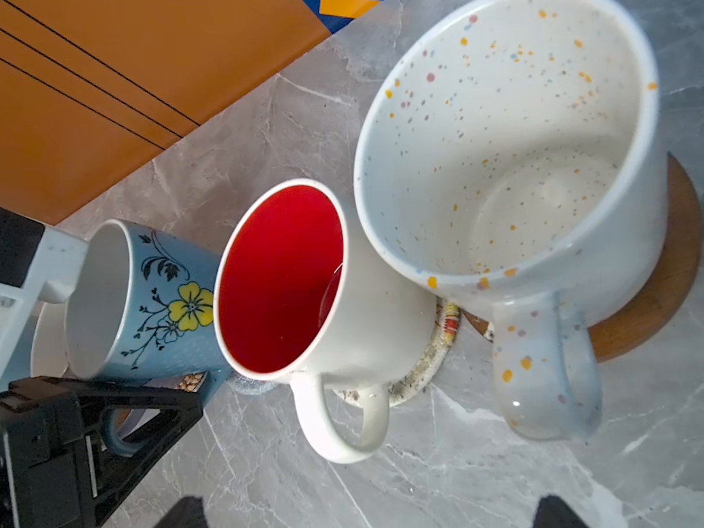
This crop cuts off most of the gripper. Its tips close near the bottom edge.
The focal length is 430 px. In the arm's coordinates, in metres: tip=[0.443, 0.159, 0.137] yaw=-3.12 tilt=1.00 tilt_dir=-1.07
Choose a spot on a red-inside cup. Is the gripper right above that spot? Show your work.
Red-inside cup: pixel (281, 265)
Where the gripper would land: (534, 485)
Gap right in the image ≈ -0.104 m
Gap up in the image ≈ 0.103 m
Image right, in the arm's axes = (cos(yaw), sin(yaw)) = (cos(-3.12), sin(-3.12)) = (-1.000, -0.022)
Image up, in the arm's axes = (-sin(yaw), cos(yaw)) = (0.022, -1.000)
Move = gap right × image right + gap up × image up = -0.104 × (-1.000, -0.022) + 0.103 × (0.022, -1.000) = (0.106, -0.101) m
New position = tip + move = (0.443, 0.159) + (0.106, -0.101) = (0.549, 0.058) m
Distance to move = √(0.106² + (-0.101)²) = 0.146 m
Lined up (within 0.02 m)? 0.146 ≥ 0.02, so no
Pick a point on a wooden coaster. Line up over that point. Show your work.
Wooden coaster: pixel (647, 313)
Where the gripper would land: (534, 485)
Gap right in the image ≈ 0.056 m
Gap up in the image ≈ 0.061 m
Image right, in the arm's axes = (cos(yaw), sin(yaw)) = (cos(-3.12), sin(-3.12)) = (-1.000, -0.022)
Image up, in the arm's axes = (-sin(yaw), cos(yaw)) = (0.022, -1.000)
Move = gap right × image right + gap up × image up = 0.056 × (-1.000, -0.022) + 0.061 × (0.022, -1.000) = (-0.055, -0.062) m
New position = tip + move = (0.443, 0.159) + (-0.055, -0.062) = (0.388, 0.097) m
Distance to move = √((-0.055)² + (-0.062)²) = 0.083 m
Lined up already (within 0.02 m)? 0.083 ≥ 0.02, so no
